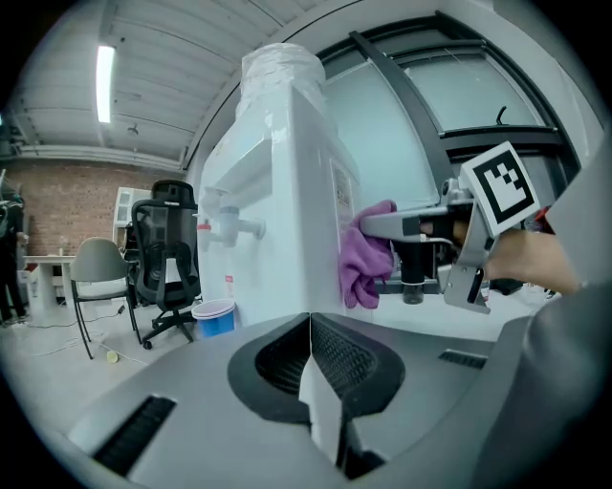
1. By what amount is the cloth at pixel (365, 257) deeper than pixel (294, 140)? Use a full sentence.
The camera's distance to the cloth at pixel (365, 257) is greater than its distance to pixel (294, 140) by 0.044 metres.
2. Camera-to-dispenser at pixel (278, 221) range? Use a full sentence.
From the lens, the dispenser at pixel (278, 221) is about 0.124 metres away.
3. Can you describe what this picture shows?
A gripper camera looks at a white water dispenser while another gripper holds a purple cloth against its side, with office chairs in the background.
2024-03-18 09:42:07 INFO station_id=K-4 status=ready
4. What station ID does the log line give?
K-4
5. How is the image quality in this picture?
It is fairly clear and evenly lit, with strong fisheye distortion and dark corners.
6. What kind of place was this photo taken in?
It is an indoor room with a brick wall, a pale floor, chairs and large windows.
